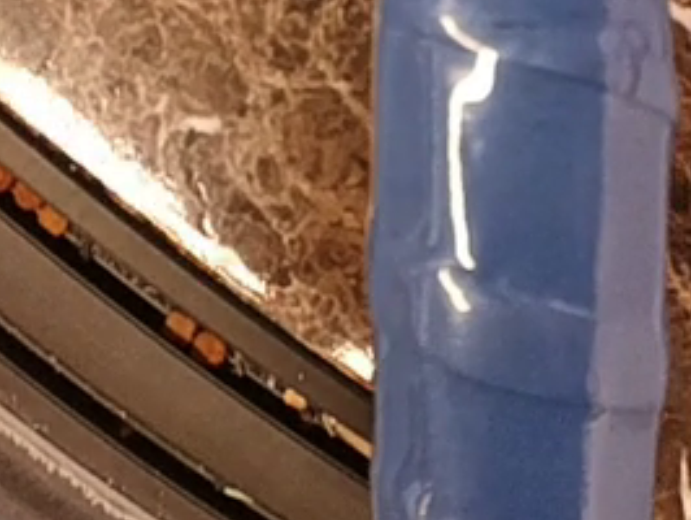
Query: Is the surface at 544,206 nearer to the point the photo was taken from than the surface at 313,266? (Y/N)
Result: Y
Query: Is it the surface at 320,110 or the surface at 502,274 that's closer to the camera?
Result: the surface at 502,274
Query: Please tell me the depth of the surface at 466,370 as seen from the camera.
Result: 7.0 centimeters
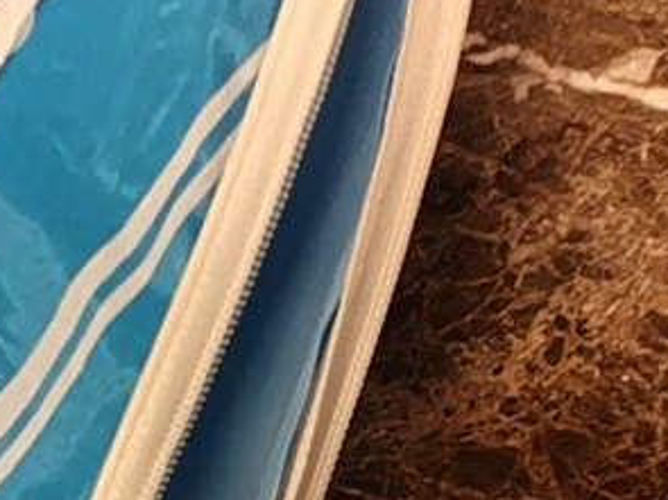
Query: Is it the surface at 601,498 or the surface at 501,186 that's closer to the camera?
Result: the surface at 601,498
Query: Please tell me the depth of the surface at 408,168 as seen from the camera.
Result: 12.3 centimeters
